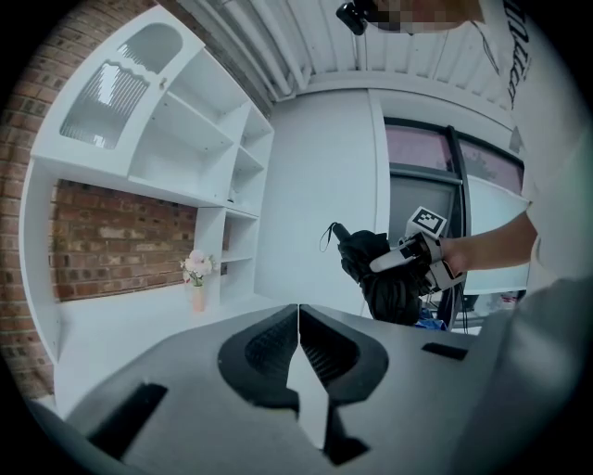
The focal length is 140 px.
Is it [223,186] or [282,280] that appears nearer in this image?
[223,186]

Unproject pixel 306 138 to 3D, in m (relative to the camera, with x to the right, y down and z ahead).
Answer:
(0.093, -0.904, 1.129)

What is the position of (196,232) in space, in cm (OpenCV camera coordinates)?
(-53.5, -2.6, 66.5)

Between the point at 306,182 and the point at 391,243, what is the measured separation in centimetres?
94.8

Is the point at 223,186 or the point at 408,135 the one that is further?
the point at 408,135

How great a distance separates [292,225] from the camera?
1.125 m

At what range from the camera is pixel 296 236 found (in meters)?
1.110

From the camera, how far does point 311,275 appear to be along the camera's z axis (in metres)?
1.052

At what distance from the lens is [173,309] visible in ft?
1.598

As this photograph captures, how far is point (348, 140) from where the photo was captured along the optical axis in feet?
3.303

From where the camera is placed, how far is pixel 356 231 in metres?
0.966

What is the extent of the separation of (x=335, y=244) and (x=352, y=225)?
183 millimetres

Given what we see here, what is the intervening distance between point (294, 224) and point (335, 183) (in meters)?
0.466

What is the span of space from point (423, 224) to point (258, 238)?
46.40 inches

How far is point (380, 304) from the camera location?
0.193 metres

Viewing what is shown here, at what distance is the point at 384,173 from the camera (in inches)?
35.69

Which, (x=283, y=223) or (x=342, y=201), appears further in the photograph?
(x=283, y=223)

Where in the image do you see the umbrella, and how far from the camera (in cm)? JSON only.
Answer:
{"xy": [378, 277], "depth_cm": 21.2}
